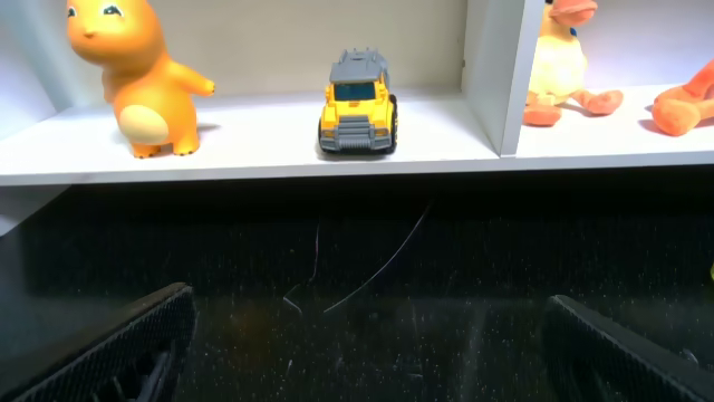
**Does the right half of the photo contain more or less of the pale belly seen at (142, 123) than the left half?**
Less.

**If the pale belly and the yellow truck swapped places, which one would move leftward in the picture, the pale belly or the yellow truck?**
The yellow truck.

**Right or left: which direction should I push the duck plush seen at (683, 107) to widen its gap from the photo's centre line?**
Right.

